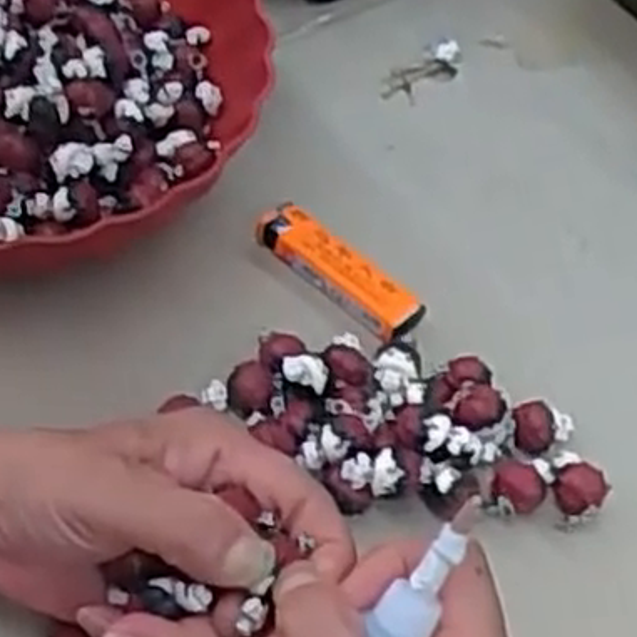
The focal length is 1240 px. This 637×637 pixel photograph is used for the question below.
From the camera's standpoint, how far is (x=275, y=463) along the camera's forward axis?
38.6 cm

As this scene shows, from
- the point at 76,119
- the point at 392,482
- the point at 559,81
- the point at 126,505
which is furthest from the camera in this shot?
the point at 559,81

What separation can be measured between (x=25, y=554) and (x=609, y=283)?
0.31 metres

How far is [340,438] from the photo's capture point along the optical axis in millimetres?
468

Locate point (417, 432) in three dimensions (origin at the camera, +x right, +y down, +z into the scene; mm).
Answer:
(37, 43, 469)

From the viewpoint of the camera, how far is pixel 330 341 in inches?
20.14

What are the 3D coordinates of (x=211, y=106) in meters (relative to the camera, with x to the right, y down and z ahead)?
(-0.050, -0.099, 0.585)

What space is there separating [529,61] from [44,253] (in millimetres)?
292

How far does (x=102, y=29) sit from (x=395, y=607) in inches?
13.37

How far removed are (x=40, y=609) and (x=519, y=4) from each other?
429 millimetres

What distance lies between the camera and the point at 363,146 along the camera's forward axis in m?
0.61

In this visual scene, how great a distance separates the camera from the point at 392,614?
34.9cm

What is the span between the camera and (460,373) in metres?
0.50

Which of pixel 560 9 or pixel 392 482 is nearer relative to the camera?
pixel 392 482

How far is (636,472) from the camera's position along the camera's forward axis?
50.7cm

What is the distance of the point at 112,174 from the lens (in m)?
0.53

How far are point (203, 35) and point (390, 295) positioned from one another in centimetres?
16.9

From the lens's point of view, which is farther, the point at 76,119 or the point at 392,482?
the point at 76,119

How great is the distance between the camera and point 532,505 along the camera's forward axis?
0.48 m

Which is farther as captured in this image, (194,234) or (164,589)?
(194,234)

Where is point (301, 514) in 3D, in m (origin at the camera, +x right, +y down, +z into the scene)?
(-0.005, 0.060, 0.377)

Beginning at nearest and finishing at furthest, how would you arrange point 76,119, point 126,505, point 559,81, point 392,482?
point 126,505 → point 392,482 → point 76,119 → point 559,81
